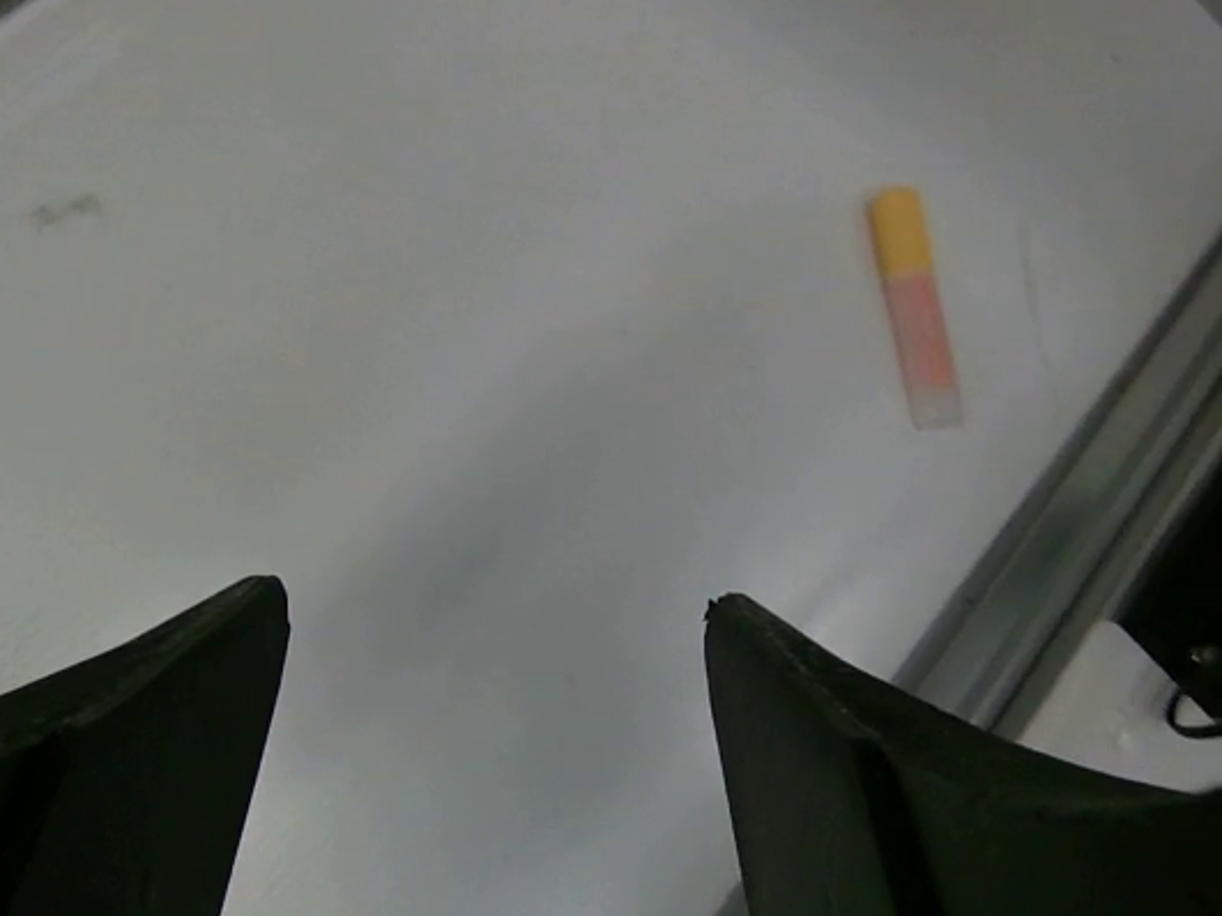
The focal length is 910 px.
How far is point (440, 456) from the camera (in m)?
0.373
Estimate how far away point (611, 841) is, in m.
0.364
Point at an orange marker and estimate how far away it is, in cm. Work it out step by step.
Pixel: (898, 217)
Endpoints: (890, 190), (942, 426)
Size in pixels = √((942 − 890)² + (426 − 190)²) = 242 px
Physical size ≈ 11.6 cm
Depth = focal length × physical size / size in pixels = 910 × 11.6 / 242 = 43.6 cm
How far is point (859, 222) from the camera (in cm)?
44.1
